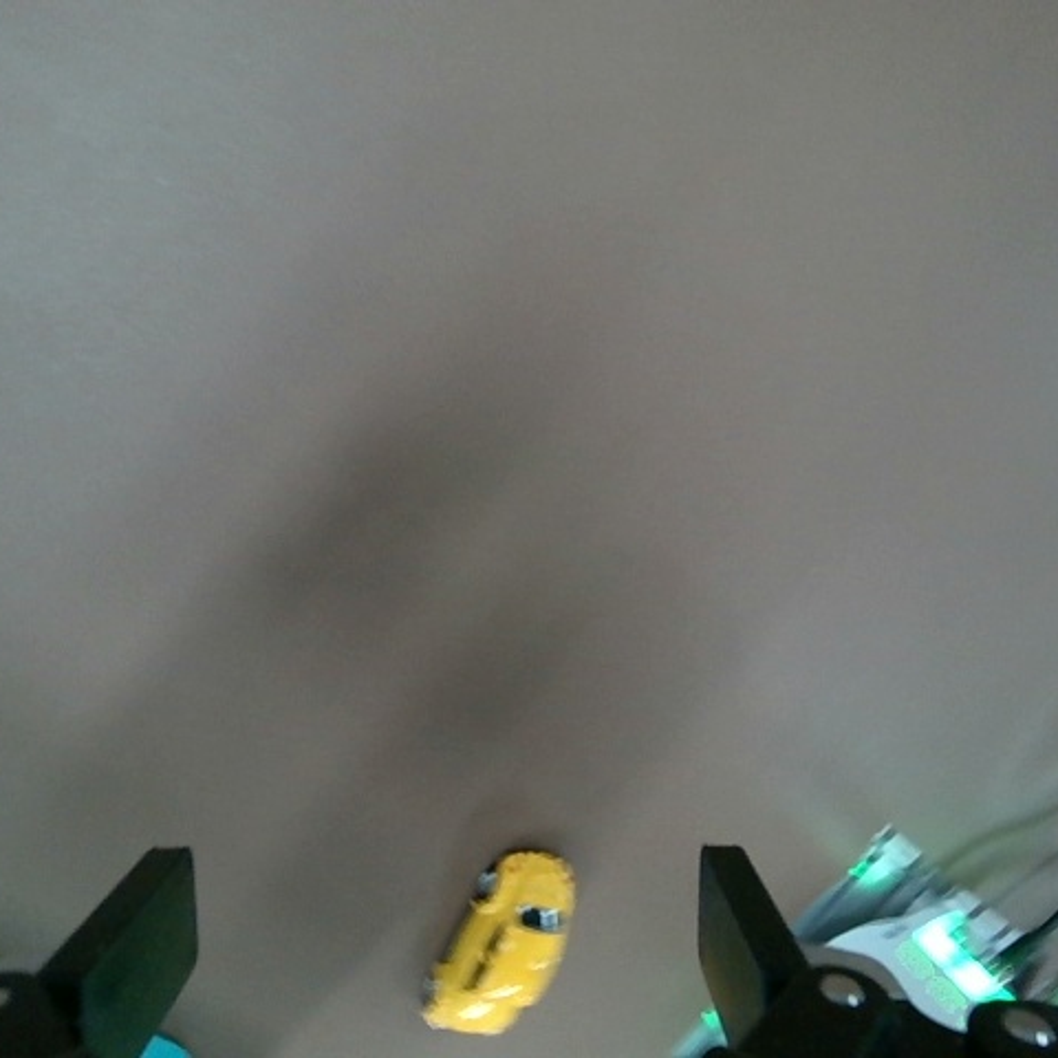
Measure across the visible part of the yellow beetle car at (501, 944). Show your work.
Actual span: about 5.2 cm
Edges: (460, 924), (554, 972)
Span in pixels = sqrt((554 - 460)^2 + (972 - 924)^2) = 106 px
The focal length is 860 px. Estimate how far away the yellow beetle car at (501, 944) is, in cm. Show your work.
Depth = focal length * actual span / span in pixels = 860 * 5.2 / 106 = 42.2 cm
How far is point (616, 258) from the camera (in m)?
0.361
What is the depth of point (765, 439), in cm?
41.0
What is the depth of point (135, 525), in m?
0.334
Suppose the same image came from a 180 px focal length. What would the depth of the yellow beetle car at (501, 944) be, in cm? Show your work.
Depth = focal length * actual span / span in pixels = 180 * 5.2 / 106 = 8.8 cm
